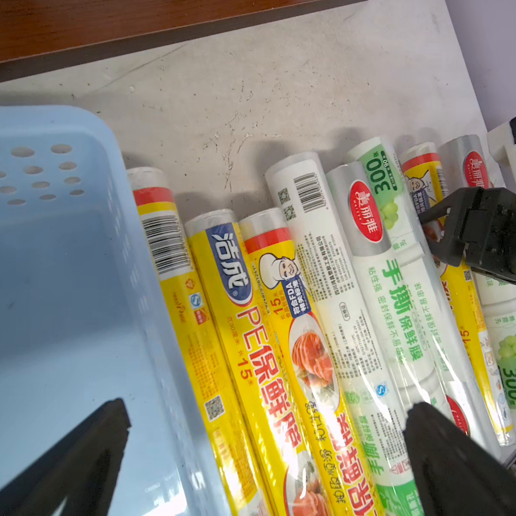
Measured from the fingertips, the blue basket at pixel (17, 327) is 16.8 cm away.
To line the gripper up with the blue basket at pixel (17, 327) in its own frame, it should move 15.0 cm to the left and 2.5 cm down.
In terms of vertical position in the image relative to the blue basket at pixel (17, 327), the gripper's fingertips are further down.
